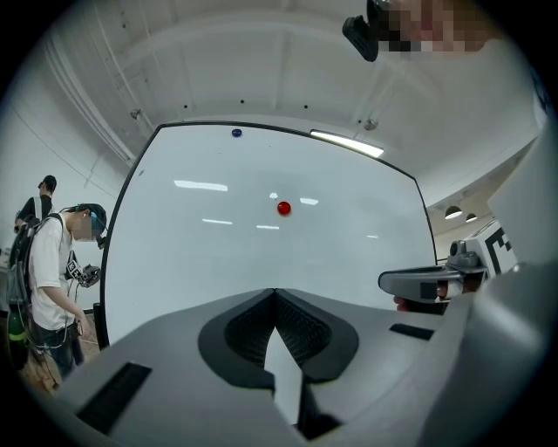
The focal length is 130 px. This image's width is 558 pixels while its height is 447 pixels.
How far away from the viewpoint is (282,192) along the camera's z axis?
29.6 cm

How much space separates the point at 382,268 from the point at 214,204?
17.47 inches

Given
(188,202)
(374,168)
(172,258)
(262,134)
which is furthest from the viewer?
(374,168)

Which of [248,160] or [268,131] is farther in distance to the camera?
[268,131]

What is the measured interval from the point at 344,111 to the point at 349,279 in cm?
287.7

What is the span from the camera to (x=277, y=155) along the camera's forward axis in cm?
32.8

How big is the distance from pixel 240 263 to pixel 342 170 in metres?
0.377

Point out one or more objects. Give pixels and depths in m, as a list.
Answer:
- red magnet (283, 209): 0.280 m

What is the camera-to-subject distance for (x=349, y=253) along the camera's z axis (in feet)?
0.931

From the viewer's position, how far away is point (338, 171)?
0.358 meters

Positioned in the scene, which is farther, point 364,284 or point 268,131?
point 268,131

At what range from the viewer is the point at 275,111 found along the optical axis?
6.091ft

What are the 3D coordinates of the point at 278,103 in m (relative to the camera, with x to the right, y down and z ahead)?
(-0.006, -2.036, 1.772)

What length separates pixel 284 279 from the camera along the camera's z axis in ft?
0.785

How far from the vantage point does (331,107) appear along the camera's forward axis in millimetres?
1797

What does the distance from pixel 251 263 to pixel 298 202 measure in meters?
0.165

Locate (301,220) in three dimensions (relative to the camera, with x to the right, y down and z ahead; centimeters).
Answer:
(4.9, -0.7, 28.4)

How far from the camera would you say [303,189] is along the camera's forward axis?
310mm
